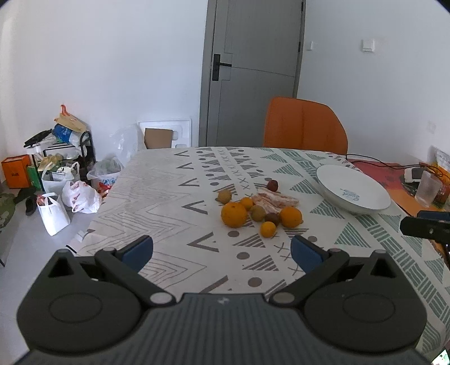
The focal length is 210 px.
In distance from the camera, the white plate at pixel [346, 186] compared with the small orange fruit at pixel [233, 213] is farther.
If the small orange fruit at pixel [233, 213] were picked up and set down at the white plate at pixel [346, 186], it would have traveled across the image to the right.
